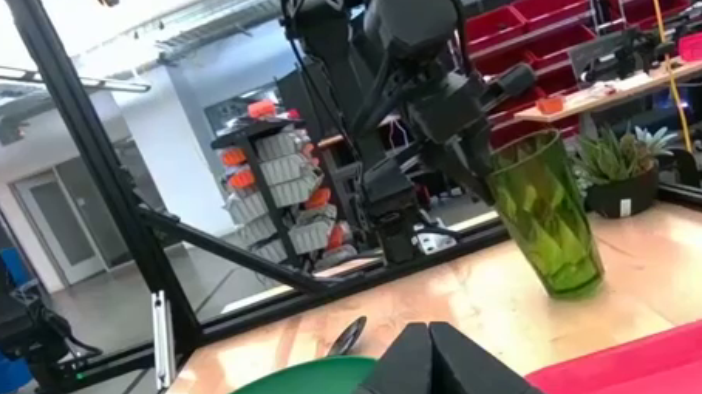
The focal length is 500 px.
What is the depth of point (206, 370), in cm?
69.6
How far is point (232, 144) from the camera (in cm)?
266.4
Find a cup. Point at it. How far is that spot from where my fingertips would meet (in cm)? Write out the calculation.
Where the fingertips would meet: at (424, 339), depth ≈ 10.9 cm
Cup: at (551, 215), depth ≈ 48.9 cm
Ahead = object depth - fingertip depth = 48.9 - 10.9 = 38.0 cm
Right of the fingertips ≈ 16.2 cm
Down from the fingertips ≈ -5.7 cm
Total distance = √(ahead² + right² + down²) = √(38.0² + 16.2² + (-5.7)²) = 41.7 cm
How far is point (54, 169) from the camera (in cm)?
470.5
